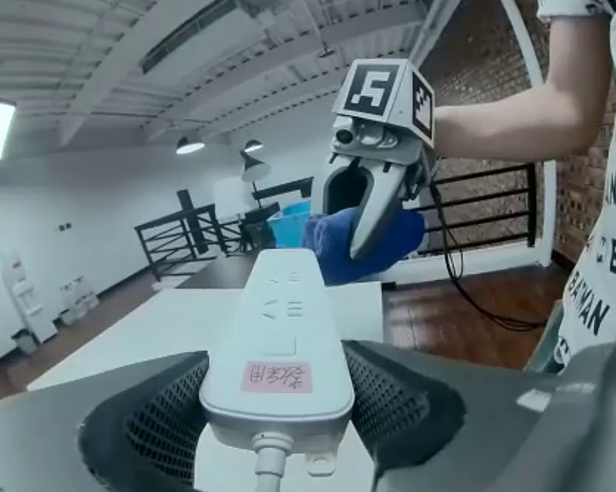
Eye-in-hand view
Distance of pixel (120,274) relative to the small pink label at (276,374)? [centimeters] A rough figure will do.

440 centimeters

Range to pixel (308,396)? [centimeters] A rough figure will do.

8 centimeters

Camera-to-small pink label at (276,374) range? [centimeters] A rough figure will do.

9 centimeters

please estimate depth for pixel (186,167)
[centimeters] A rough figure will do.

431 centimeters

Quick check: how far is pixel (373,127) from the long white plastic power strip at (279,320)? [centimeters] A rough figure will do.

20 centimeters

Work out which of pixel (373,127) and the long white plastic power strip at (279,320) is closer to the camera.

the long white plastic power strip at (279,320)

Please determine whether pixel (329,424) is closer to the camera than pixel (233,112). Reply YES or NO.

YES

